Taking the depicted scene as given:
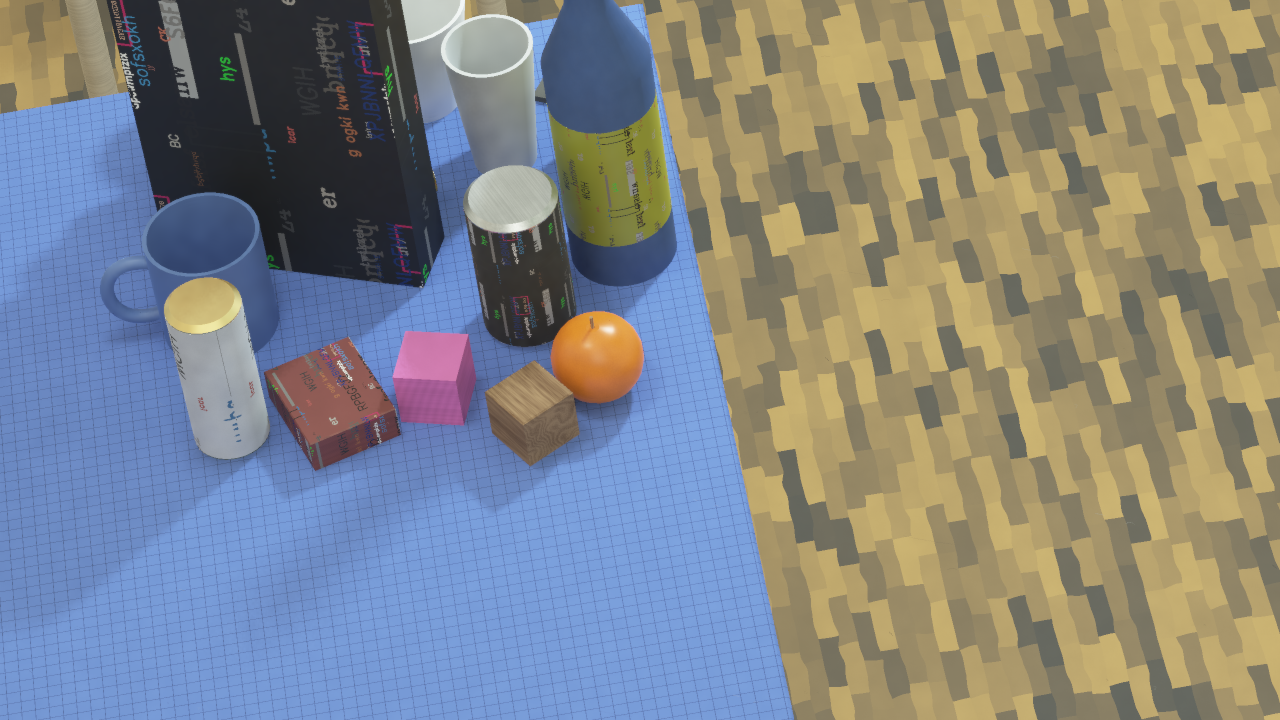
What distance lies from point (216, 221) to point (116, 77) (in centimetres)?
148.6

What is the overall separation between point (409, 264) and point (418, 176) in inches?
2.70

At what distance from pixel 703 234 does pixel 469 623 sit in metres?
1.461

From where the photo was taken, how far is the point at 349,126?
3531 mm

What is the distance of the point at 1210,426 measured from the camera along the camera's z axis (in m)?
4.595

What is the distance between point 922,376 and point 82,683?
1.428 metres

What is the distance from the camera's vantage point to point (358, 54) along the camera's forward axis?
11.404 feet

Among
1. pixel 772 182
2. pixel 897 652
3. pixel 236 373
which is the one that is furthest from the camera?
pixel 772 182

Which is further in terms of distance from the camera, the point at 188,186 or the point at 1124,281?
the point at 1124,281

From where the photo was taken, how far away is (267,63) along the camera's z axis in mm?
3507

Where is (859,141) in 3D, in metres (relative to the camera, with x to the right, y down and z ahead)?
(0.210, -0.209, 4.897)

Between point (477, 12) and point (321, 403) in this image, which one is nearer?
point (321, 403)

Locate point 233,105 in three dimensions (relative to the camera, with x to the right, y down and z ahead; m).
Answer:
(-0.282, -0.177, 3.547)

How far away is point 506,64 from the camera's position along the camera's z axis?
3687mm

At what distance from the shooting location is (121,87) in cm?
505.9

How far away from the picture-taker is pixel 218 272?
11.612ft

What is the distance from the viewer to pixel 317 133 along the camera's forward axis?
3545 millimetres
